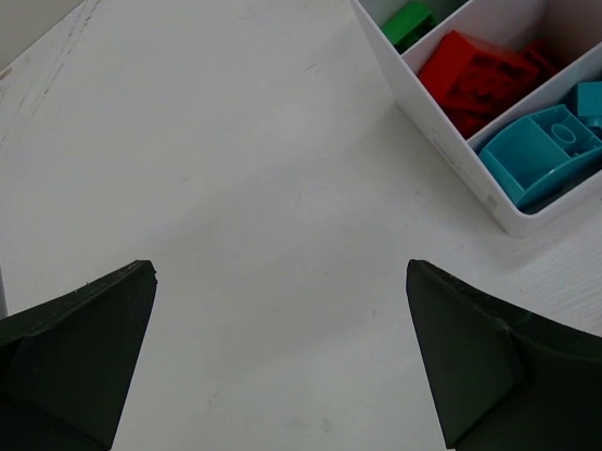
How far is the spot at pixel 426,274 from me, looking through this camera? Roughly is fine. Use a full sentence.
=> The camera sees the spot at pixel 426,274 at a depth of 129 millimeters.
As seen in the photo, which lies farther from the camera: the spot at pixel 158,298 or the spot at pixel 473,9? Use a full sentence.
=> Seen from the camera, of the spot at pixel 158,298 and the spot at pixel 473,9 the further one is the spot at pixel 158,298.
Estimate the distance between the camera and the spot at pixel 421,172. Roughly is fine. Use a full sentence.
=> The depth of the spot at pixel 421,172 is 311 millimeters.
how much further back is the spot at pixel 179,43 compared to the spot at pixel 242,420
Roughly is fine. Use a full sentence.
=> The spot at pixel 179,43 is more remote from the camera than the spot at pixel 242,420 by 110 millimeters.
